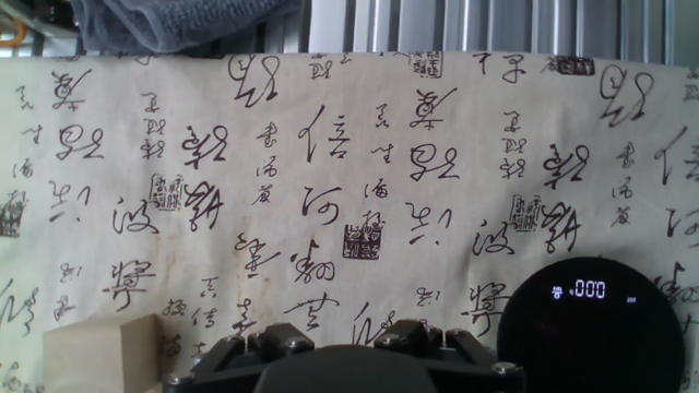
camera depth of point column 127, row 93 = 16.7 inches
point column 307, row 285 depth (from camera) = 16.2 inches
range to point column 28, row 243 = 16.6 inches
